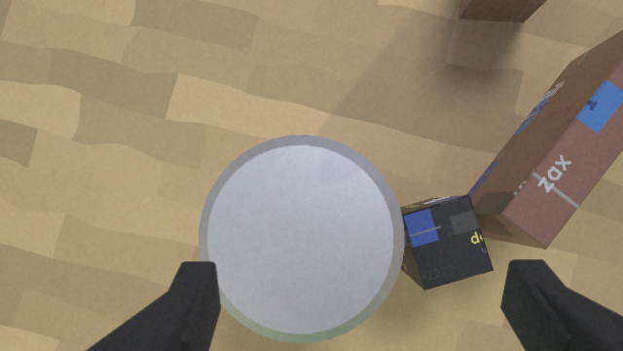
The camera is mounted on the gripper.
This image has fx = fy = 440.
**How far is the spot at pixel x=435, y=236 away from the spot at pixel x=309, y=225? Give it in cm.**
7 cm

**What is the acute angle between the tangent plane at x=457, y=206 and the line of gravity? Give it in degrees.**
89°

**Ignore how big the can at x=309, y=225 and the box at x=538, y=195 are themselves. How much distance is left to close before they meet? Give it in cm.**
5 cm

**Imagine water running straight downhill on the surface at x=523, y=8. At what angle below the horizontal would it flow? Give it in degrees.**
90°

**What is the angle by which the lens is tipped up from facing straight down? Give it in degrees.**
5°

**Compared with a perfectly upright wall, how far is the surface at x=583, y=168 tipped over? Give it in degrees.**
90°

